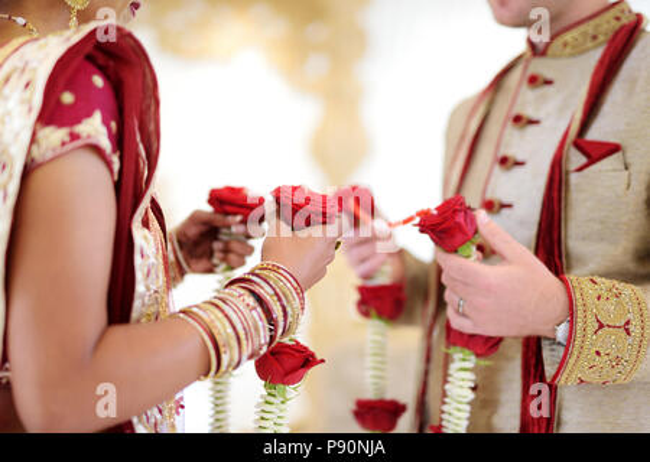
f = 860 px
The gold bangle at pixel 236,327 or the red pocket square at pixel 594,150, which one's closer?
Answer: gold bangle
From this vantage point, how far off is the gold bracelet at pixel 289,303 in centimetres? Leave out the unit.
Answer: 81.1
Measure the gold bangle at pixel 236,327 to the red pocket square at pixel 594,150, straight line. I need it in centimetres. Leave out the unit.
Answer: 52.6
